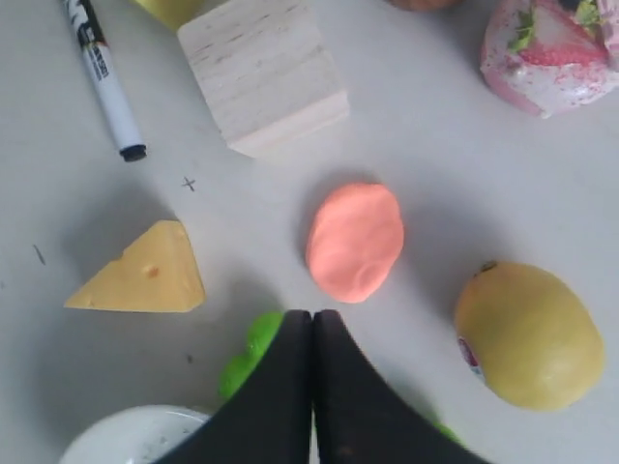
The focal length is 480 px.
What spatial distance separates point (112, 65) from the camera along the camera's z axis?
0.287 meters

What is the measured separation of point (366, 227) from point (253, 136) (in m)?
0.084

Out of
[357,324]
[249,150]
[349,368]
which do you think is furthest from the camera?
[357,324]

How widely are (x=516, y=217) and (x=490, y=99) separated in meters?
0.066

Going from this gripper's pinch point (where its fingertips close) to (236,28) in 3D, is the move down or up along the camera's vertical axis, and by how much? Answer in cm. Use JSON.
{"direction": "up", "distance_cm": 11.9}

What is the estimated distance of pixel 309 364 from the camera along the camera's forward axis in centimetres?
9.4

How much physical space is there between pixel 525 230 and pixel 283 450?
233mm

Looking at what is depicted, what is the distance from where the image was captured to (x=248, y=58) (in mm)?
220

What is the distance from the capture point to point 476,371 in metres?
0.226

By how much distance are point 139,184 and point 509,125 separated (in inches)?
8.54

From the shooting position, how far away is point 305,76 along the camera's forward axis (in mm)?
217

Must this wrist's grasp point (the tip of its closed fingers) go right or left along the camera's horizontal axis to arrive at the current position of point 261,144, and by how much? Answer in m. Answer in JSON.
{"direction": "left", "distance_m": 0.026}

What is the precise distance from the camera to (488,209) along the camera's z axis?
263 mm

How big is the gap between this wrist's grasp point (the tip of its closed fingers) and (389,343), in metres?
0.161

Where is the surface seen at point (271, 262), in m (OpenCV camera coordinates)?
(-0.022, 0.029, 0.281)

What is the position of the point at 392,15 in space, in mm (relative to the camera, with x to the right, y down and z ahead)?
(48, -112, 271)

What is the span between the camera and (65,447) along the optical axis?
0.301 meters

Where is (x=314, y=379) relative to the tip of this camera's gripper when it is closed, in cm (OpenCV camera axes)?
(0.0, 0.1, -2.1)

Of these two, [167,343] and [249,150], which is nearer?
[249,150]

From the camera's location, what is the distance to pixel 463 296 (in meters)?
0.239

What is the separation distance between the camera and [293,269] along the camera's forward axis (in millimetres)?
279

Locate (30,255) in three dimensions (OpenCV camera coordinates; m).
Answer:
(-0.175, 0.027, 0.304)

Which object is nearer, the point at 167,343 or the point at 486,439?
the point at 486,439

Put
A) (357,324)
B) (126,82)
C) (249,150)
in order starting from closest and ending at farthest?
(249,150), (357,324), (126,82)

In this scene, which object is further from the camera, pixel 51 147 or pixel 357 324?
pixel 51 147

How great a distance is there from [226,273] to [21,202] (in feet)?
0.462

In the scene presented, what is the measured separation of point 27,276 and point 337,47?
0.783 ft
